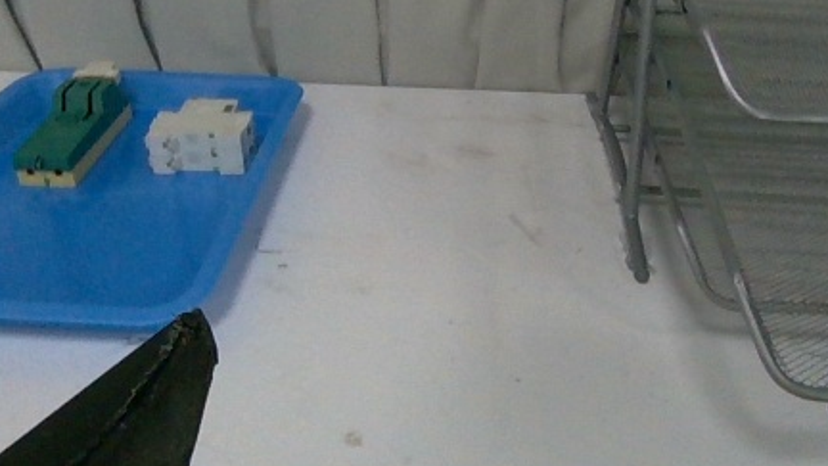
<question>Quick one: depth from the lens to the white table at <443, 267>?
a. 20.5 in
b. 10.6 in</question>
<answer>a</answer>
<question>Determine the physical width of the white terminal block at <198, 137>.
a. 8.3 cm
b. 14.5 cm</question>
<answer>a</answer>
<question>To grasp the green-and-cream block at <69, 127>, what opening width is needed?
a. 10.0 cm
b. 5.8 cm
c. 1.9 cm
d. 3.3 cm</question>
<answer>b</answer>
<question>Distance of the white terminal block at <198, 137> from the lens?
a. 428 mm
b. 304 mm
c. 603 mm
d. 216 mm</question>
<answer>c</answer>
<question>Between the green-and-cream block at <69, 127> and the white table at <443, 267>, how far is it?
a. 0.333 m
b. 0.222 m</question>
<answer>a</answer>
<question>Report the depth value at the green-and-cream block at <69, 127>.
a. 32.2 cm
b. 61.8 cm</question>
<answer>b</answer>
